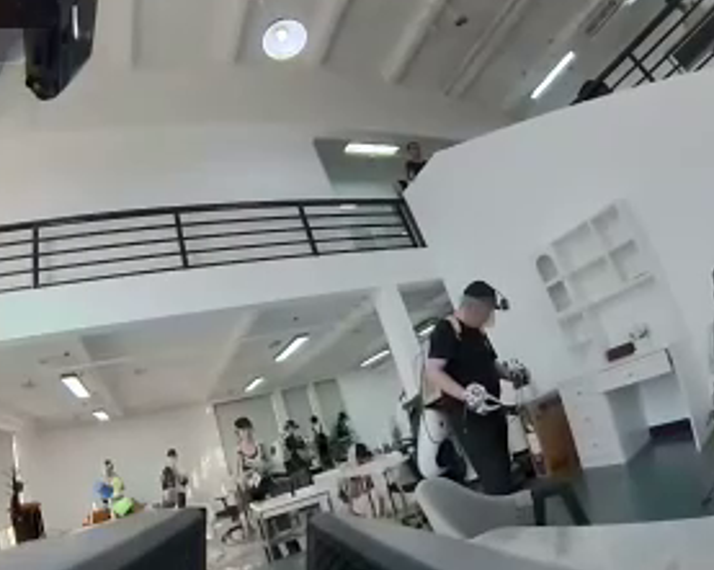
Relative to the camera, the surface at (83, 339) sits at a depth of 323cm.
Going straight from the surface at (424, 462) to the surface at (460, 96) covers 698cm.
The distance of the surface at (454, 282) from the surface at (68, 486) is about 675cm.
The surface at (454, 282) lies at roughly 472cm from the camera.
